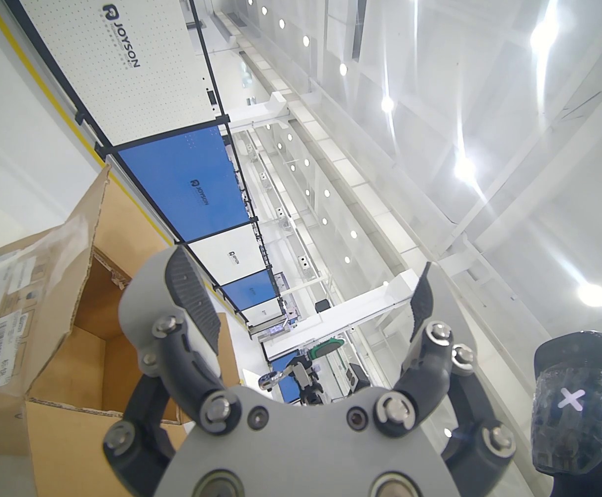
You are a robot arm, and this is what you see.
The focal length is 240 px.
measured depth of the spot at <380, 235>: 6.6 m.
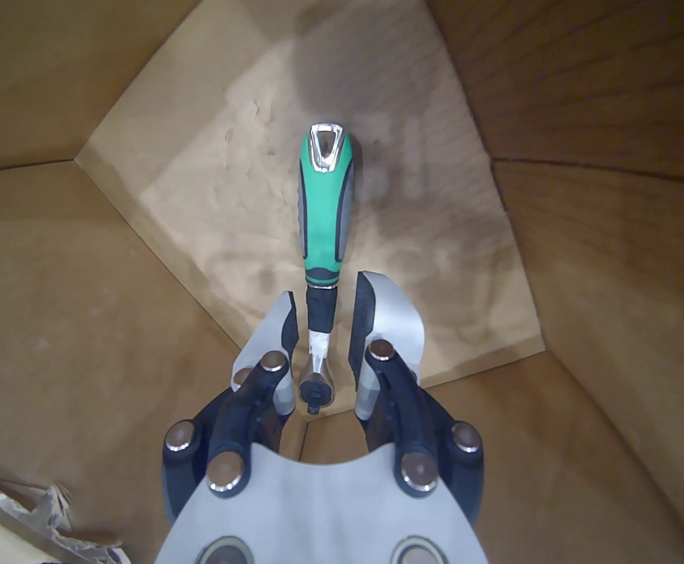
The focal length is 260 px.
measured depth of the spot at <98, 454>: 0.1 m.
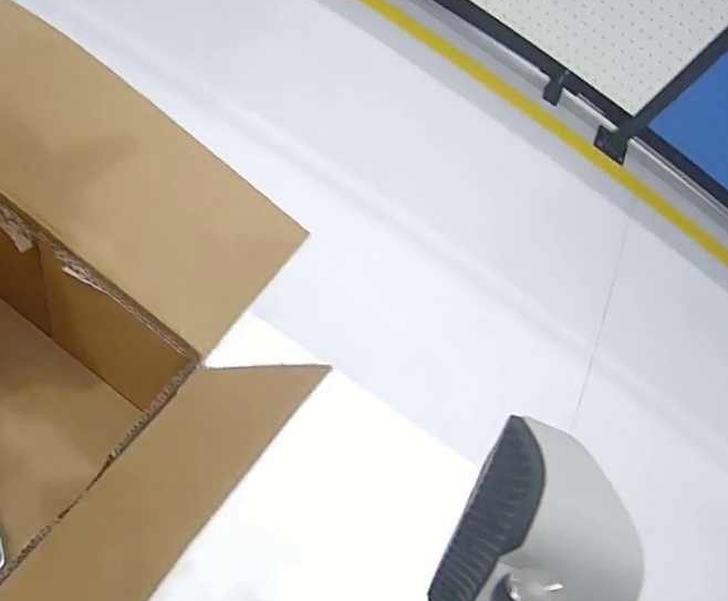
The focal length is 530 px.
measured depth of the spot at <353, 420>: 0.6 m.
